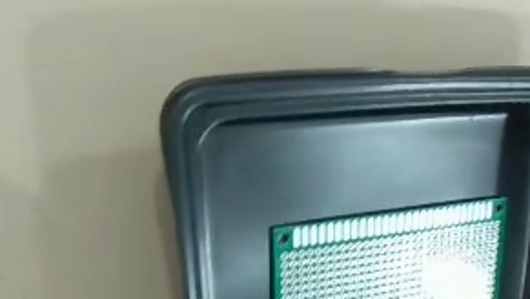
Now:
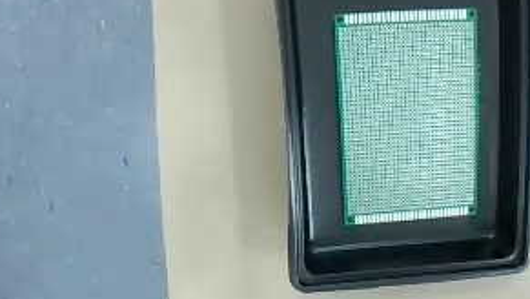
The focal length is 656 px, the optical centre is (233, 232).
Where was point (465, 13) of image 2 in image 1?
[489, 209]
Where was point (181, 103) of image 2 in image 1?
out of view
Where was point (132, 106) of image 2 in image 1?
out of view
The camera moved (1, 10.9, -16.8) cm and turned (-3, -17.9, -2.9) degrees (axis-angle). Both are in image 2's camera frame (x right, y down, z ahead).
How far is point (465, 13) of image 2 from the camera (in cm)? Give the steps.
Match in image 1: (489, 209)
Lens distortion: too large to triangulate
Estimated depth ≈ 33.0 cm
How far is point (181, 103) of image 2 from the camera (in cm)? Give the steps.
Match in image 1: out of view, so can't triangulate
Estimated depth ≈ 35.5 cm
